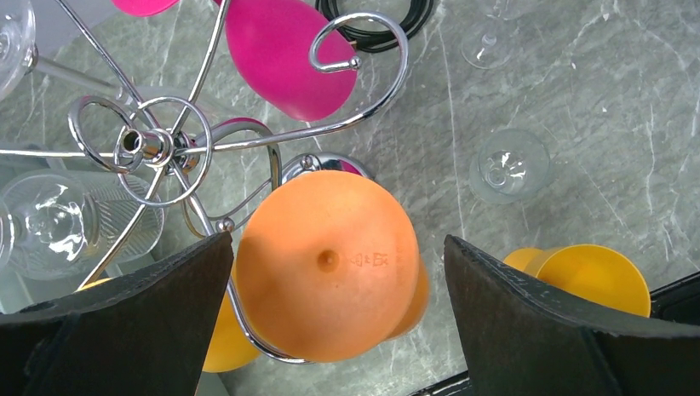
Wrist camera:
Question: I'm trying to tell which is farther from the camera, pixel column 424, row 68 or pixel column 73, row 312. Use a full sentence.
Answer: Of pixel column 424, row 68 and pixel column 73, row 312, the one farther from the camera is pixel column 424, row 68.

Question: I'm trying to tell which is farther from the camera, pixel column 502, row 358 or pixel column 255, row 316. Use a full sentence.
Answer: Of pixel column 502, row 358 and pixel column 255, row 316, the one farther from the camera is pixel column 255, row 316.

Question: I'm trying to tell which is farther from the camera, pixel column 37, row 74 or pixel column 273, row 8. Use a full sentence.
Answer: Of pixel column 37, row 74 and pixel column 273, row 8, the one farther from the camera is pixel column 37, row 74.

Question: depth from camera for pixel column 441, row 106
Measure in mm. Use a full sentence.
Answer: Pixel column 441, row 106 appears at a camera distance of 485 mm.

Question: Give the 3D distance separating pixel column 424, row 68 and pixel column 273, row 8. Measure in mm. Use a full sentence.
Answer: Pixel column 273, row 8 lies at a distance from pixel column 424, row 68 of about 295 mm.

